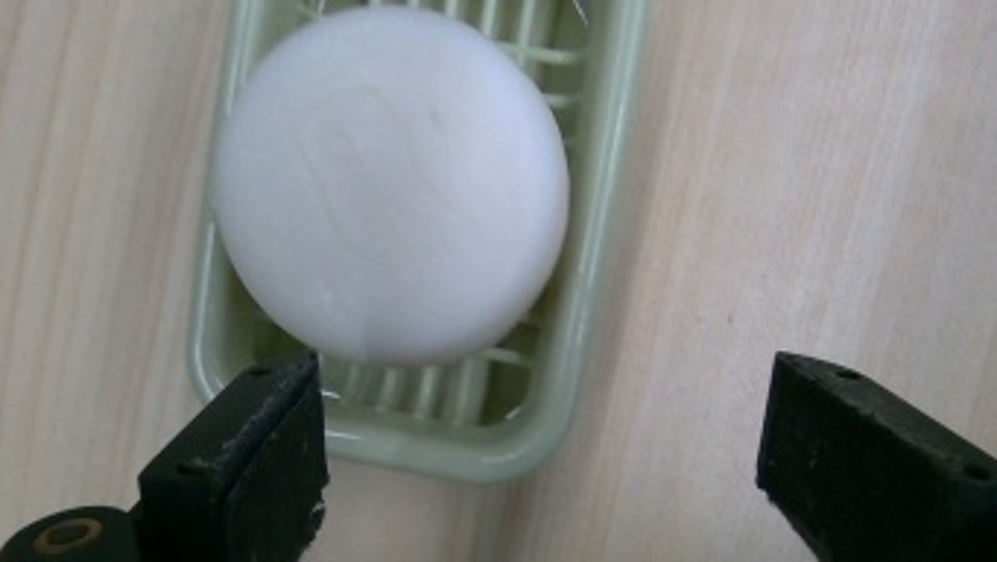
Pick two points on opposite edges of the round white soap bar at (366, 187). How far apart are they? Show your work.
True size ≈ 6.4 cm
Edges: (214, 187), (565, 187)
Apparent size = 565 − 214 = 351 px
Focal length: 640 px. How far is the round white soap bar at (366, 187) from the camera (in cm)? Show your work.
Depth = focal length × true size / apparent size = 640 × 6.4 / 351 = 11.7 cm
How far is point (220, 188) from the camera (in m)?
0.12
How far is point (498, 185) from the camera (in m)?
0.11
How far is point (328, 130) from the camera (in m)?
0.11
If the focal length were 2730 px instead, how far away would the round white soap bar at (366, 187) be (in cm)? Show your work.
Depth = focal length × true size / apparent size = 2730 × 6.4 / 351 = 49.8 cm
